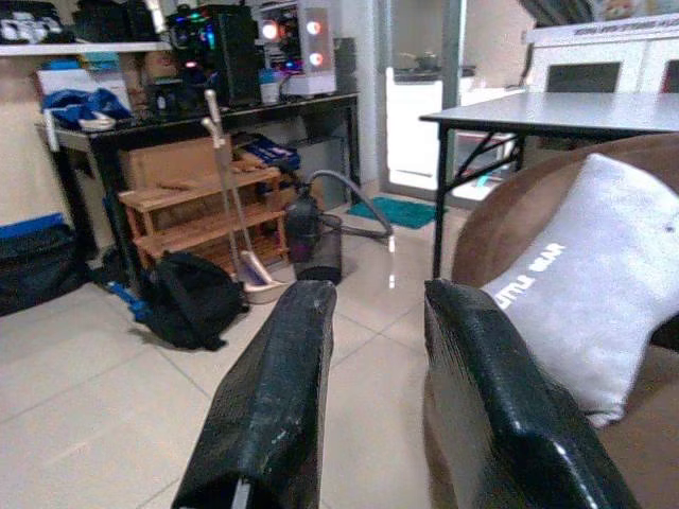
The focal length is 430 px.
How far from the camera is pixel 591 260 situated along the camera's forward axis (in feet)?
2.046

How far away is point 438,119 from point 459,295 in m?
1.212

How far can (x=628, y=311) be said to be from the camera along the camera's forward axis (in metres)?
0.595

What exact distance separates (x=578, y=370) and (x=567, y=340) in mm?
40

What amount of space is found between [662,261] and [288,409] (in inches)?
28.84

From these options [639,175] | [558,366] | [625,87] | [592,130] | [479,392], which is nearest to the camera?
[479,392]

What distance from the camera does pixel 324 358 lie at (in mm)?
72

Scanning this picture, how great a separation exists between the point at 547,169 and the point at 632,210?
0.637 ft

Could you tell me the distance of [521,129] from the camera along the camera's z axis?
1058 mm

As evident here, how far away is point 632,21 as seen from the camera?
136.9cm

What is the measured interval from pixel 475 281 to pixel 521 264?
3.93 inches

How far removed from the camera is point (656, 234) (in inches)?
25.09

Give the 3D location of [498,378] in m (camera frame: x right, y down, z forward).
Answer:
(0.022, 0.018, 0.063)

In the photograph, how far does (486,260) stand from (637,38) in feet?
3.797

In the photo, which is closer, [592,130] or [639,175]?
[639,175]

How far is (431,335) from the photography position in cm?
9.7

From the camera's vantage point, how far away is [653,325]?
0.617 meters

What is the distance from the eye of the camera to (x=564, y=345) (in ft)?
1.905

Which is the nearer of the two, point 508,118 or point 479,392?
point 479,392

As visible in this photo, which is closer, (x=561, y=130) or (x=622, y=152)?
(x=622, y=152)

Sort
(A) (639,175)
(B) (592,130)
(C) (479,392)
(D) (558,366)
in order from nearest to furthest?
(C) (479,392), (D) (558,366), (A) (639,175), (B) (592,130)

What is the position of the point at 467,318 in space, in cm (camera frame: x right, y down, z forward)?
(2.2, 1.1, 7.7)

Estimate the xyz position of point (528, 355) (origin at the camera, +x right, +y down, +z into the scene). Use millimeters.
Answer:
(29, 16, 68)
